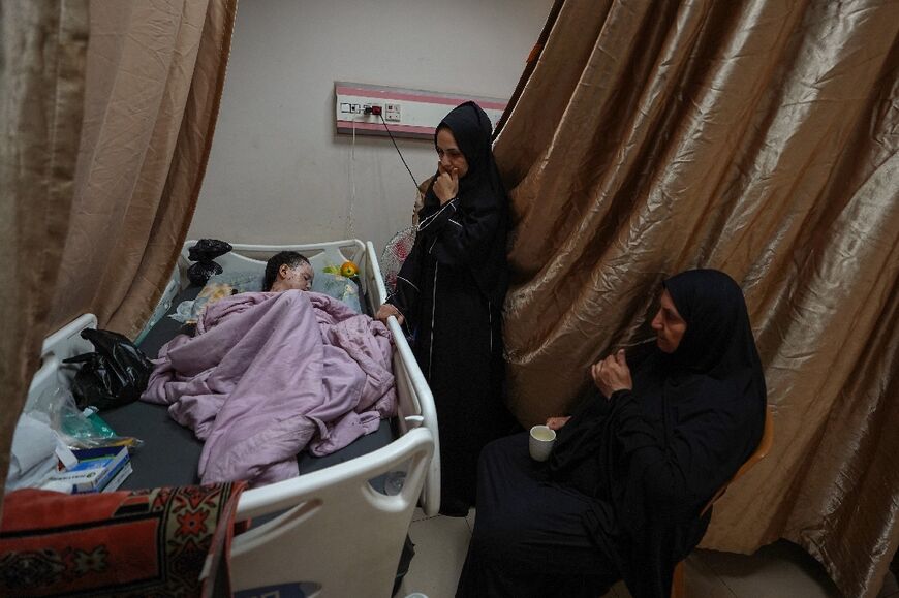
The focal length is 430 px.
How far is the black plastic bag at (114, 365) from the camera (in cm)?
131.1
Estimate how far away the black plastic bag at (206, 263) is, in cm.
228.3
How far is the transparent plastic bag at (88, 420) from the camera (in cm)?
121.0
